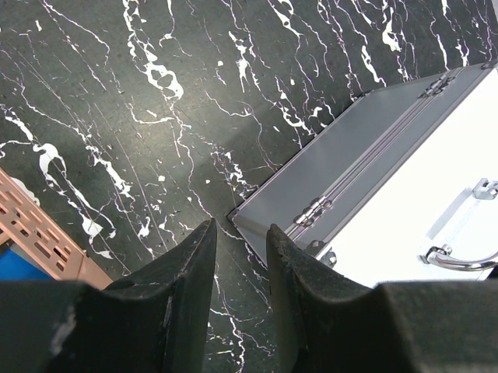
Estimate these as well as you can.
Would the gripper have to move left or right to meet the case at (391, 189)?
right
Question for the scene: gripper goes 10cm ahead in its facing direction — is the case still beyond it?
no
